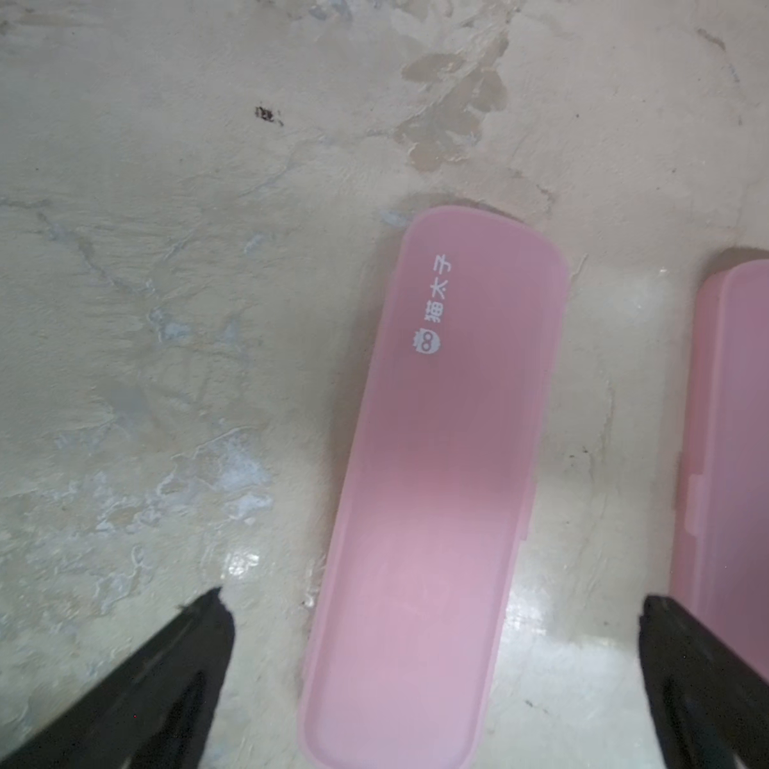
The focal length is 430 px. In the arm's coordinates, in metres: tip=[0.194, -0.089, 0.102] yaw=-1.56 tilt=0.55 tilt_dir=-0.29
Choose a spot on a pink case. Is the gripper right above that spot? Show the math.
Pink case: pixel (436, 500)
Spot straight below the gripper: (410, 523)
Error right in the picture ~ 0.010 m
Error up in the picture ~ 0.008 m
Picture right, in the arm's axes = (cos(yaw), sin(yaw)) = (cos(-1.56), sin(-1.56)) = (0.011, -1.000)
Picture up, in the arm's axes = (-sin(yaw), cos(yaw)) = (1.000, 0.011)
Move = error right * picture right + error up * picture up = 0.010 * (0.011, -1.000) + 0.008 * (1.000, 0.011) = (0.008, -0.010) m
Target = tip + move = (0.194, -0.089) + (0.008, -0.010) = (0.202, -0.099) m
Length of the move = sqrt(0.008**2 + (-0.010)**2) = 0.013 m
Lined up (within 0.02 m)? 0.013 < 0.02, so yes
